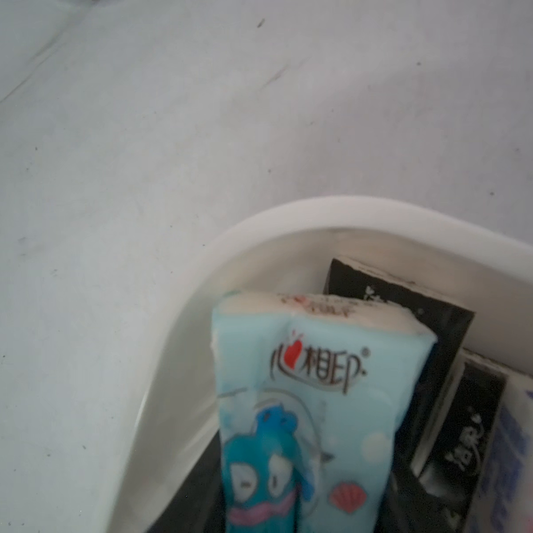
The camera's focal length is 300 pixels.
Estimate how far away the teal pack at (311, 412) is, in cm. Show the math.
Physical span: about 4.0 cm
Edge pixels: (219, 412), (404, 412)
Span in pixels = 404 - 219 = 185 px
Distance from the camera = focal length * physical span / span in pixels = 300 * 4.0 / 185 = 6.5 cm
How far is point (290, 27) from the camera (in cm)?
12.2
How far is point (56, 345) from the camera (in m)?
0.163
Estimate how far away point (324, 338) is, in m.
0.063
